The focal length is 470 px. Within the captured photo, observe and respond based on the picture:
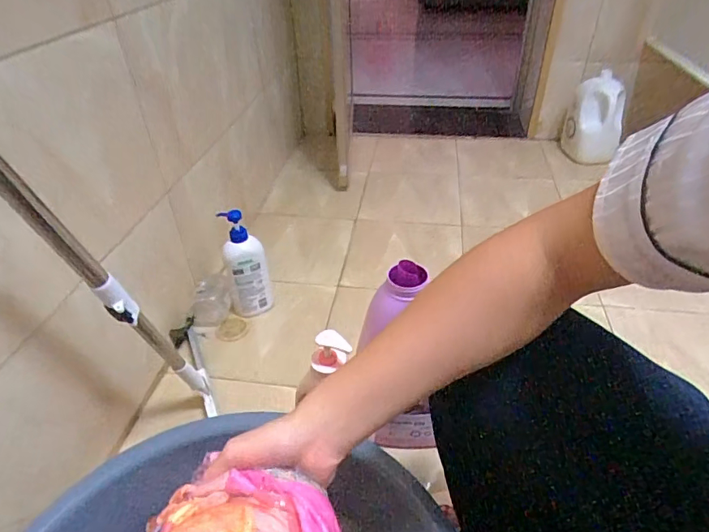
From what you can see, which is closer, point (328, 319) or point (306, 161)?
point (328, 319)

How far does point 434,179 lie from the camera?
1521 millimetres

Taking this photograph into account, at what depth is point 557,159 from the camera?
4.903 ft

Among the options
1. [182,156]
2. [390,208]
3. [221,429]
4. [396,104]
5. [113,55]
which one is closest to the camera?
[221,429]

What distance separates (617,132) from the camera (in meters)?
1.473

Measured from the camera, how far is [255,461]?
359 mm

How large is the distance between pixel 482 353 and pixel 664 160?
169 millimetres

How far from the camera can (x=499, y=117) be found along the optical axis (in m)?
1.965

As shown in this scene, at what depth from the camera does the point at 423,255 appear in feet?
4.060

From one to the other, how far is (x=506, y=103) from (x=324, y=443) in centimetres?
191.4

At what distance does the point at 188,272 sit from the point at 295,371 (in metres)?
0.324

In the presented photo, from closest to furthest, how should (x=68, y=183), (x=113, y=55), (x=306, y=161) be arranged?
(x=68, y=183) → (x=113, y=55) → (x=306, y=161)

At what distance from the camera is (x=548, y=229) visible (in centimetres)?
33.3

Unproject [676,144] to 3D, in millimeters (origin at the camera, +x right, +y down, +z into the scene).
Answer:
(173, -65, 251)

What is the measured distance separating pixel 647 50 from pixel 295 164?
3.919 ft

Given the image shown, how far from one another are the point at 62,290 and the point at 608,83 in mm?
1513

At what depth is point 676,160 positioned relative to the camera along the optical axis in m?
0.246

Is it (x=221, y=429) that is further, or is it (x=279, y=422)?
(x=221, y=429)

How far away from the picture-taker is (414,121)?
206.2 centimetres

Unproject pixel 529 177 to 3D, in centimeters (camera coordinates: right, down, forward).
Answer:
(54.0, -27.4, 144.1)

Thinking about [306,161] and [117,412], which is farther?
[306,161]

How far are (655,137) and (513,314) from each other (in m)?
0.141

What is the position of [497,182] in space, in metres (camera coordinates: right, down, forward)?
(0.428, -0.251, 1.396)
